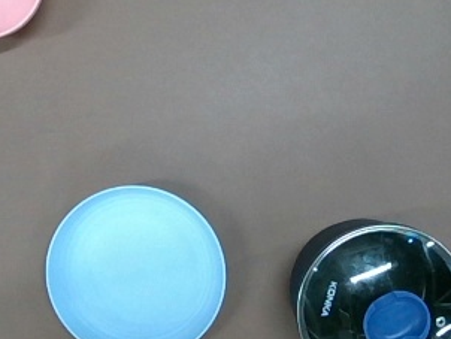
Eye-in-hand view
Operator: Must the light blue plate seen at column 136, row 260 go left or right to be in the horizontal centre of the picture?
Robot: right
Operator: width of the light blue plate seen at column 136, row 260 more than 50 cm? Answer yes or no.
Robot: no
